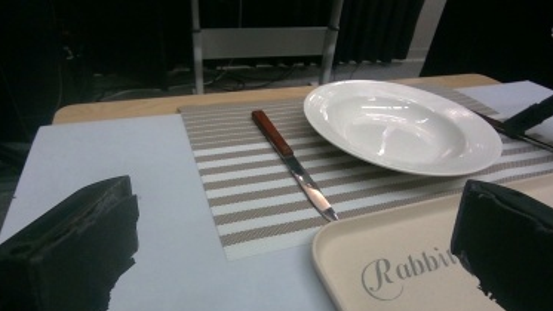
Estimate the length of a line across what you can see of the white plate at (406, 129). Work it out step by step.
True size ≈ 20.6 cm
Opposite edges: (304, 101), (500, 155)
Size in the image = sqrt((500 - 304)^2 + (155 - 101)^2) = 203 px
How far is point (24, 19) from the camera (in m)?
1.057
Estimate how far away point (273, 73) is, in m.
2.220
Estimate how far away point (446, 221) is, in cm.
28.1
